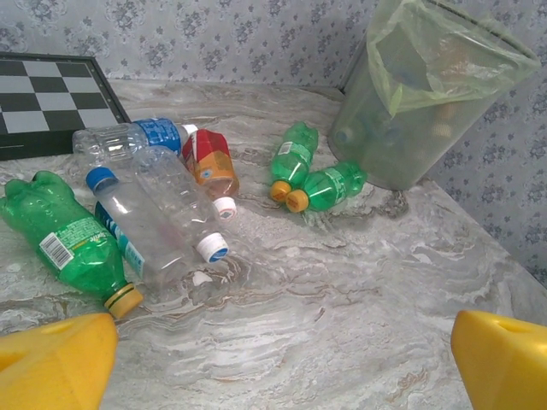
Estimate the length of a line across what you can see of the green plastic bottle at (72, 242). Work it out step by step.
True size ≈ 16.0 cm
Endpoints: (14, 179), (133, 308)
Size in the image = √((133 − 14)² + (308 − 179)²) = 176 px
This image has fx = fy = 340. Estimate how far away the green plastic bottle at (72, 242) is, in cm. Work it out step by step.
Distance from the camera = focal length × true size / size in the image = 340 × 16.0 / 176 = 30.9 cm
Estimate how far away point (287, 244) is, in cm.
46.3
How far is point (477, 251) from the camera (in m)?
0.612
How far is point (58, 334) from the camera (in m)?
0.077
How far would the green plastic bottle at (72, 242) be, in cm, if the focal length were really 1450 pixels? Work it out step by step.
Distance from the camera = focal length × true size / size in the image = 1450 × 16.0 / 176 = 131.8 cm
